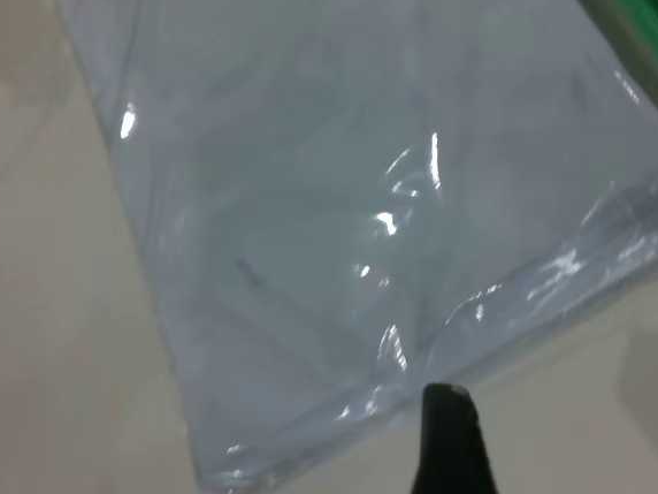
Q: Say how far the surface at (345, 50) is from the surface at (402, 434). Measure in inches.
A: 5.4 inches
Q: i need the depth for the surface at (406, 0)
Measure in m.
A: 0.240 meters
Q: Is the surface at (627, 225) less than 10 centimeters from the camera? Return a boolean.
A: false
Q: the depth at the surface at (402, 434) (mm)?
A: 235 millimeters
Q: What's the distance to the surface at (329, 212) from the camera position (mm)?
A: 257 millimeters
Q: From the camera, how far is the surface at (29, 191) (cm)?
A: 39.5 centimeters
